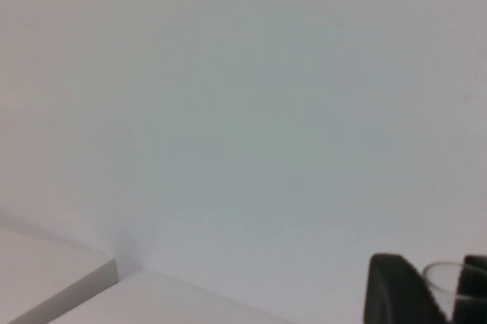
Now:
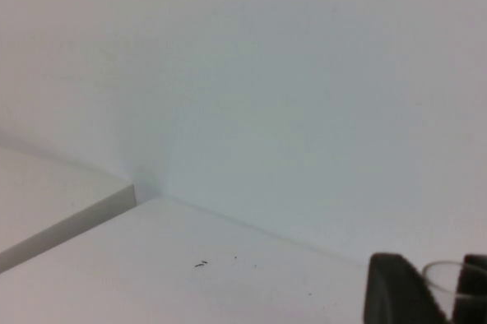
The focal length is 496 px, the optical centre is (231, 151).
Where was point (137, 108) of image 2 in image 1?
[117, 186]
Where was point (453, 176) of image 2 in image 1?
[410, 252]
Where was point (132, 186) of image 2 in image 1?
[113, 260]
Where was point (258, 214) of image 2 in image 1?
[235, 287]
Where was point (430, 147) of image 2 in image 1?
[387, 226]
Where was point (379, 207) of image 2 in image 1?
[346, 281]
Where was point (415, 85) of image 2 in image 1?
[369, 170]
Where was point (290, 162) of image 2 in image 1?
[263, 238]
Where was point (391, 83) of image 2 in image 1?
[348, 168]
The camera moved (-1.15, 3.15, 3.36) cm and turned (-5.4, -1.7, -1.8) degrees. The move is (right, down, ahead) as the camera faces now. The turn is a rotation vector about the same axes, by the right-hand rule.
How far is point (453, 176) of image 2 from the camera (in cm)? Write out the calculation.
Match in image 1: (410, 252)
Lens distortion: small
Without the rotation = (410, 252) rotated by (5.4, 1.7, 1.8) degrees = (421, 211)
Shift in y = 211 − 176 = 35 px
Pixels from centre = 211 − 151 = 60 px
Depth = (focal length × move down − pixels from centre × move ahead) ÷ shift = (496 × 3.15 − 60 × 3.36) ÷ 35 = (1562.4 − 201.6) ÷ 35 = 1360.8 ÷ 35 = 38.9 cm
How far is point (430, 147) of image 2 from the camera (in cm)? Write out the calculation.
Match in image 1: (387, 226)
Lens distortion: small
Without the rotation = (387, 226) rotated by (5.4, 1.7, 1.8) degrees = (400, 184)
Shift in y = 184 − 147 = 37 px
Pixels from centre = 184 − 151 = 33 px
Depth = (focal length × move down − pixels from centre × move ahead) ÷ shift = (496 × 3.15 − 33 × 3.36) ÷ 37 = (1562.4 − 110.88) ÷ 37 = 1451.52 ÷ 37 = 39.2 cm
